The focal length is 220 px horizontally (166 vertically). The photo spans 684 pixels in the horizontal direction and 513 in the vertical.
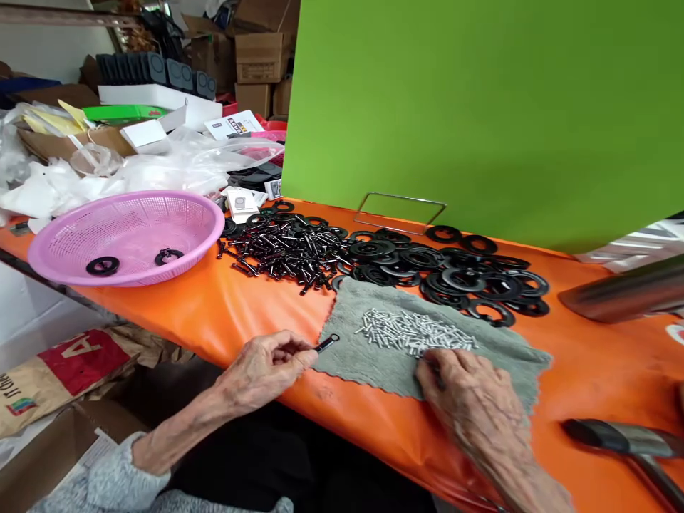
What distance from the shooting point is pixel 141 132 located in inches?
14.96

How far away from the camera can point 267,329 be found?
0.317 meters

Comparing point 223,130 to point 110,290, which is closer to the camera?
point 110,290

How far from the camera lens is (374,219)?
616 millimetres

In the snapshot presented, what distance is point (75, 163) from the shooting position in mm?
336

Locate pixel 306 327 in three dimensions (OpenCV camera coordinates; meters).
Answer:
(-0.050, 0.141, 0.341)

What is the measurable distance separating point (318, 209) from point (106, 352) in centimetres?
76.9

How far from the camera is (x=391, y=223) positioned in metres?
0.615

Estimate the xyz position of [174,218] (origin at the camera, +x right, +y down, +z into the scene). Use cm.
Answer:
(-37.6, -12.3, 42.9)

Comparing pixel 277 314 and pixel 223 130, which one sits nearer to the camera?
pixel 277 314

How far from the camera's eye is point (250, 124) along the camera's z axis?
2.540ft

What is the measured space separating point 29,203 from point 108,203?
295 mm

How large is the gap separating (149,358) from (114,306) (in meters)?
0.400

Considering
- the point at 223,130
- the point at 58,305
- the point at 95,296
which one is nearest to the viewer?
the point at 95,296

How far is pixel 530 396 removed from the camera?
36.9 centimetres

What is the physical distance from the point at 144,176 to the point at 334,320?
1.922 feet

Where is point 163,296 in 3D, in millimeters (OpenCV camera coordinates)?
(-290, 94, 301)

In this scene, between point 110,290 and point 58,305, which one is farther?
point 58,305

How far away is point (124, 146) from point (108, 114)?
134 millimetres

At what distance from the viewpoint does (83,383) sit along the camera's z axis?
0.335m

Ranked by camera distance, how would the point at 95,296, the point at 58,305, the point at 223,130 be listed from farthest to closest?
the point at 223,130, the point at 58,305, the point at 95,296

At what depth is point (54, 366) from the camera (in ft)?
1.002

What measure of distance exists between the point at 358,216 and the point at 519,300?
32.9 cm
